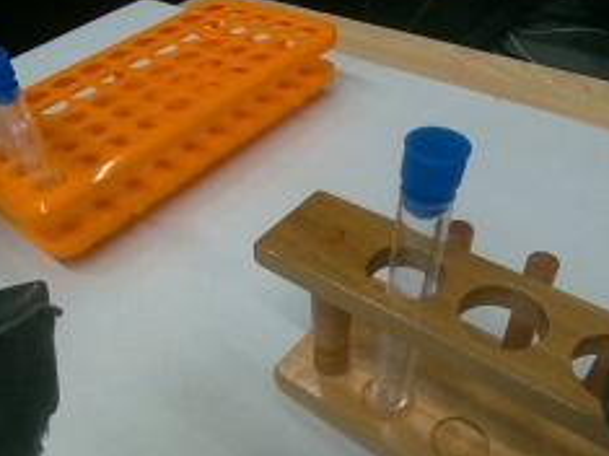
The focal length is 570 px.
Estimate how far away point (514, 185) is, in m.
0.317
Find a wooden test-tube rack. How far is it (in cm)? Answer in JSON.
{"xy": [504, 439], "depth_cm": 19.8}
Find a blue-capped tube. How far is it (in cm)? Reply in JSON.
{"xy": [14, 128], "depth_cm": 25.7}
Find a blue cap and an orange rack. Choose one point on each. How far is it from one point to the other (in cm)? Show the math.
Blue cap: pixel (439, 148), depth ≈ 14.1 cm
Orange rack: pixel (159, 104), depth ≈ 33.0 cm
Offset in the image plane ≈ 12.7 cm
Depth offset = 33.0 - 14.1 = 18.9 cm
Straight-line distance = √(offset in the image plane² + depth offset²) = √(12.7² + 18.9²) = 22.8 cm
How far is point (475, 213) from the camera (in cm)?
30.5
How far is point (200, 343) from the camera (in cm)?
26.3
